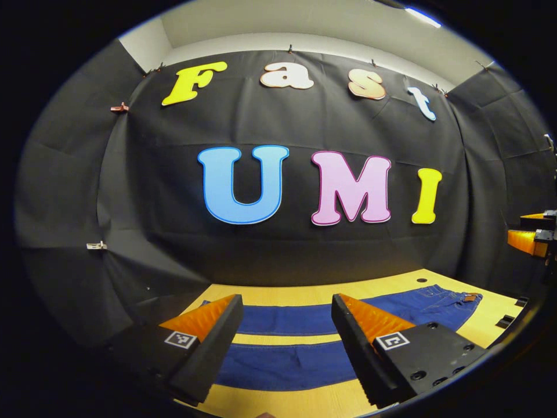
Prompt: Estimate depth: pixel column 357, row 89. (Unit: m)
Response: Around 0.62 metres

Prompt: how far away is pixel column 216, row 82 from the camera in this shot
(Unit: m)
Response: Around 0.60 metres

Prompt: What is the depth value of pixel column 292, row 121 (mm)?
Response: Around 625 millimetres

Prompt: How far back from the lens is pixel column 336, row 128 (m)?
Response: Around 0.64 metres

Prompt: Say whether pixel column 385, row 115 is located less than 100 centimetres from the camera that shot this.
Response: Yes

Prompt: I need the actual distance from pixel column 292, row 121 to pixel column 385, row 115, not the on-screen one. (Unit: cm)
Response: Around 44 centimetres

